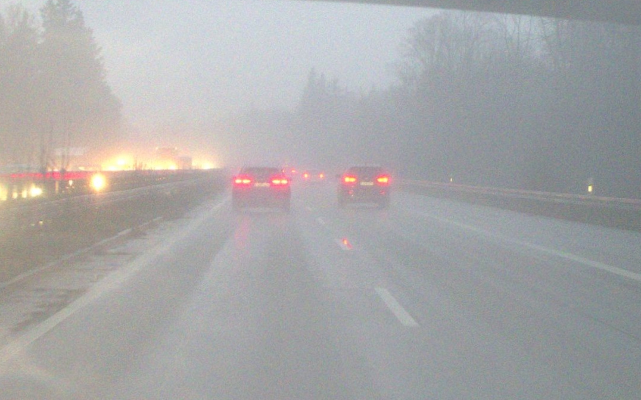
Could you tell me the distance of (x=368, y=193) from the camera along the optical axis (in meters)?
75.9

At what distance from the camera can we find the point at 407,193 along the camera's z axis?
250ft

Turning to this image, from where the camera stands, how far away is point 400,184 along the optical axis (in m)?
76.0

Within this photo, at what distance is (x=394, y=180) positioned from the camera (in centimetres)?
7604
